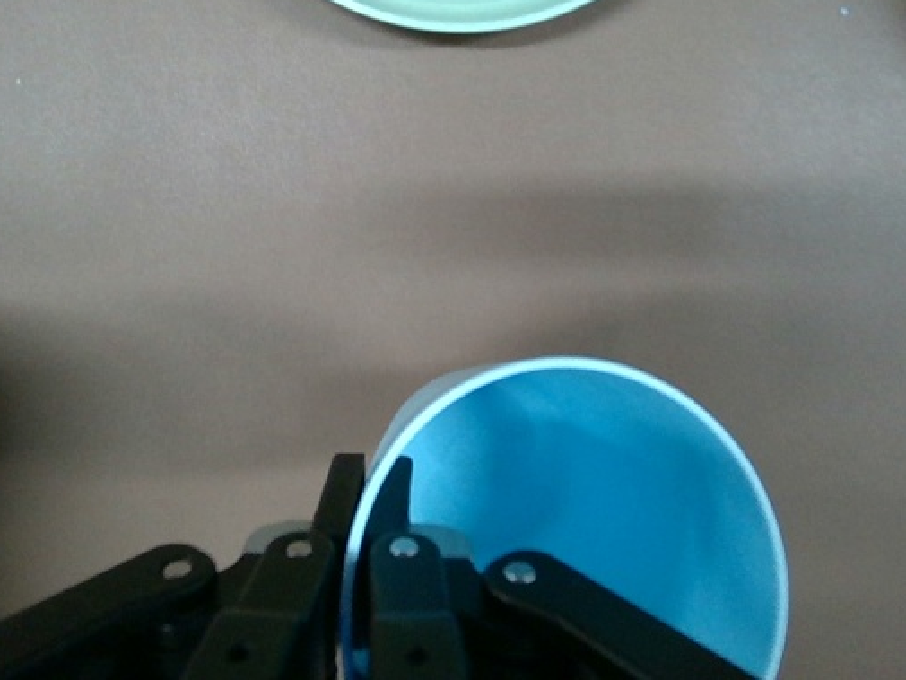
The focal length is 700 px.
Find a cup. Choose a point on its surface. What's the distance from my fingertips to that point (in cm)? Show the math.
Where the fingertips would meet: at (369, 520), depth ≈ 16.4 cm
Cup: at (576, 460), depth ≈ 20.4 cm
Ahead = object depth - fingertip depth = 20.4 - 16.4 = 4.0 cm
Right of the fingertips ≈ 5.9 cm
Down from the fingertips ≈ -0.3 cm
Distance = sqrt(ahead^2 + right^2 + down^2) = sqrt(4.0^2 + 5.9^2 + (-0.3)^2) = 7.1 cm
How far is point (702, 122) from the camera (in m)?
0.270
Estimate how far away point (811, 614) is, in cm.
29.7
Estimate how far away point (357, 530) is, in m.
0.128
